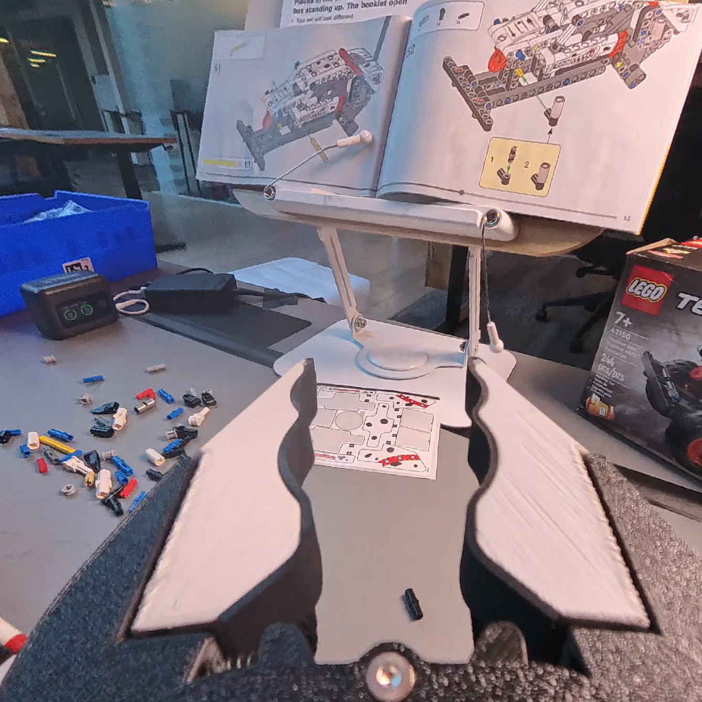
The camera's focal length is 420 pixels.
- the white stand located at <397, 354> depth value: 0.451 m
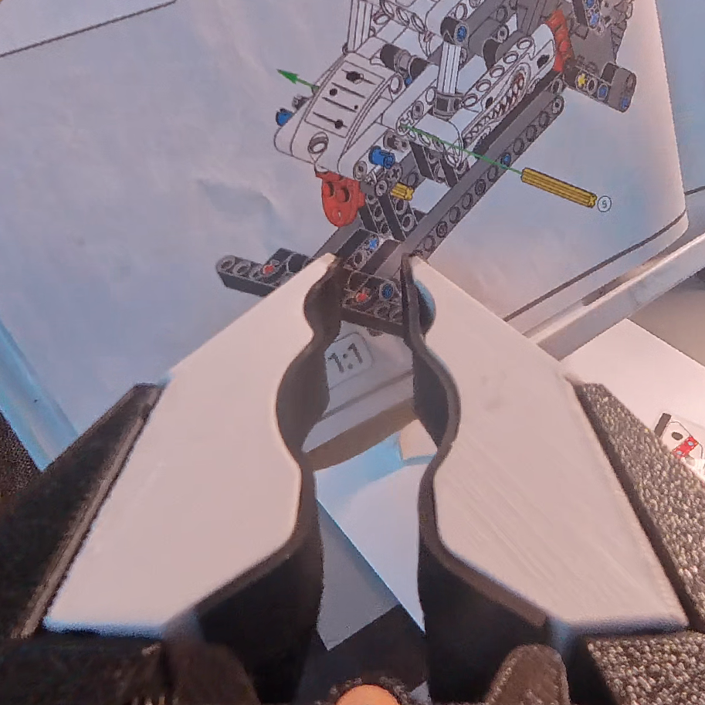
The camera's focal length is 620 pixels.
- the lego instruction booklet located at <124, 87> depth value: 0.120 m
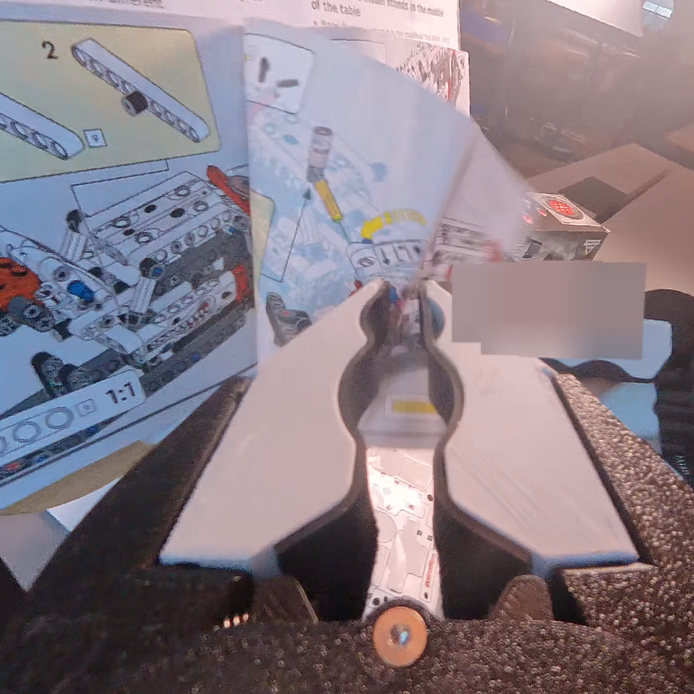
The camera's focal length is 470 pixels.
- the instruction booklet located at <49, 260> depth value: 0.152 m
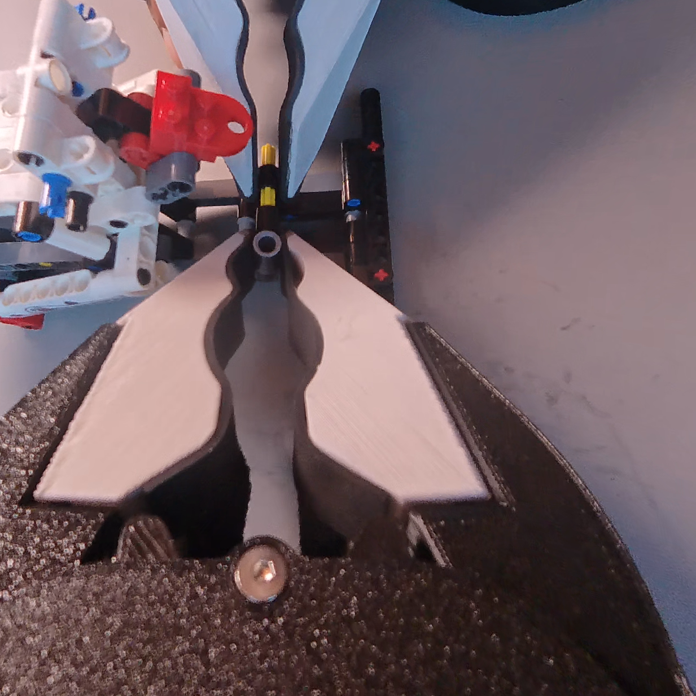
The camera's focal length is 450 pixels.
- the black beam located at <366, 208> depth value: 0.157 m
